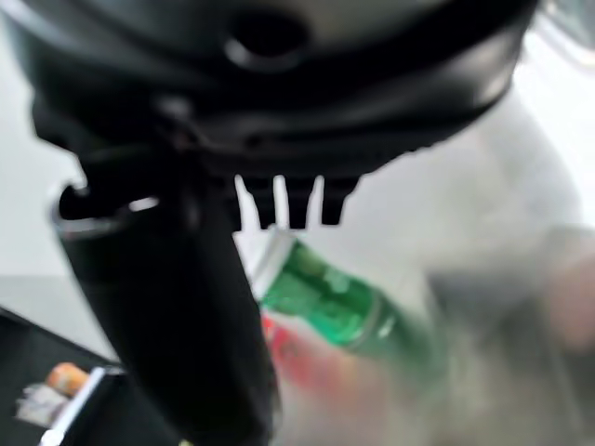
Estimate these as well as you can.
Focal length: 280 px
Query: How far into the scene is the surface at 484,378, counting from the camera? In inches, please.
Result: 4.9 inches
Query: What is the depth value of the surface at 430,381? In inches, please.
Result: 5.9 inches
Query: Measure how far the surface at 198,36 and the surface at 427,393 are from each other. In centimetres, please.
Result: 17.7 centimetres
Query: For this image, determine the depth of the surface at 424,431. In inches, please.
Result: 5.4 inches
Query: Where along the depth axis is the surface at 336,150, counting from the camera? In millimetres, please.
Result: 63 millimetres
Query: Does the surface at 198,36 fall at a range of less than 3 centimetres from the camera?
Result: No
